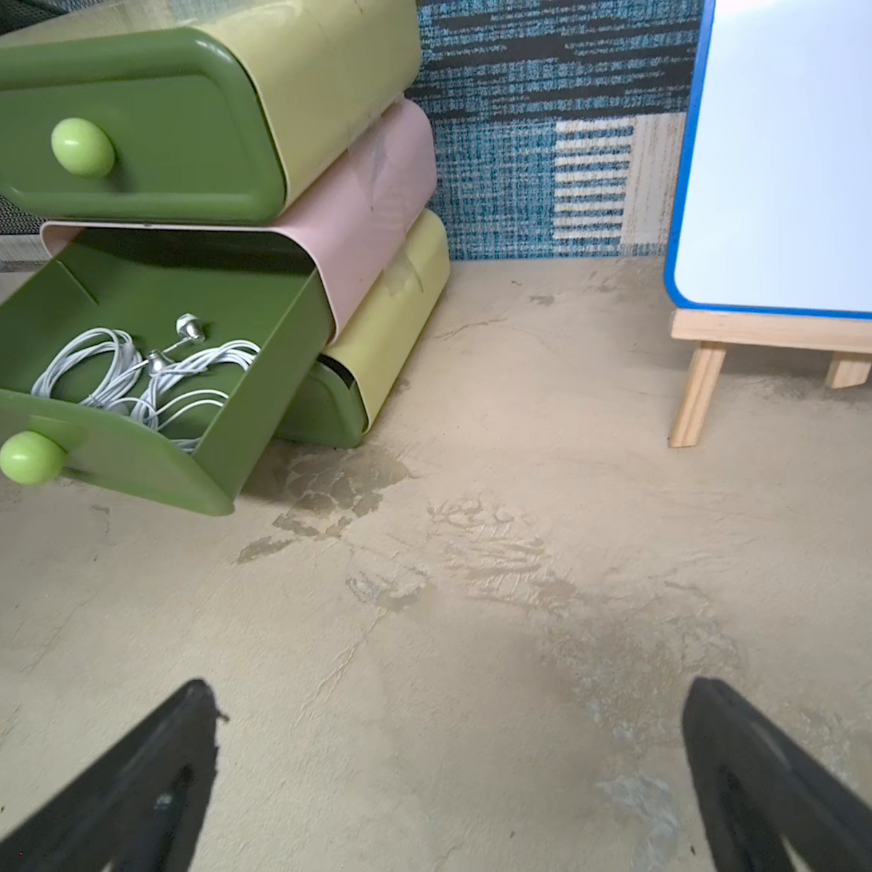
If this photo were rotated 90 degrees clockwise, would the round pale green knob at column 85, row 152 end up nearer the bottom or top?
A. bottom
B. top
B. top
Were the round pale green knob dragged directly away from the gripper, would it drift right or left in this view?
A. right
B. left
B. left
